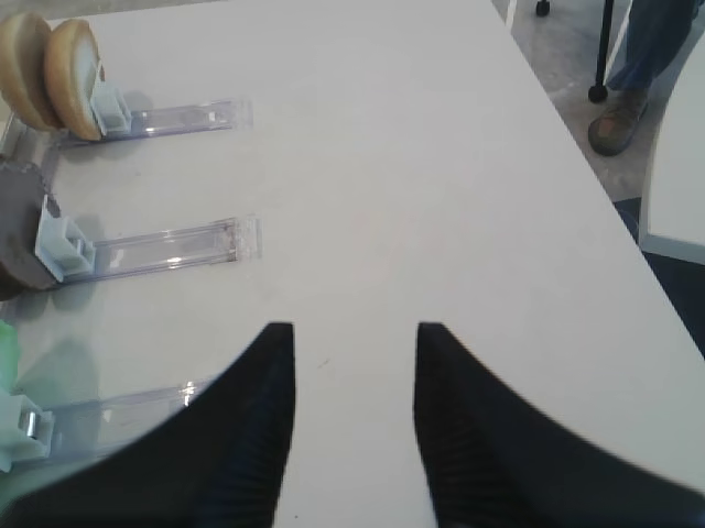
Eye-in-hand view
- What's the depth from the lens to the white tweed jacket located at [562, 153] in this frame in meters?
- Can't see any white tweed jacket
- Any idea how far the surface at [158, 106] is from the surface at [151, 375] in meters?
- 0.275 m
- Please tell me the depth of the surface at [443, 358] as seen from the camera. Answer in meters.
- 0.099 m
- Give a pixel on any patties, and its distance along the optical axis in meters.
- [19, 235], 0.337 m
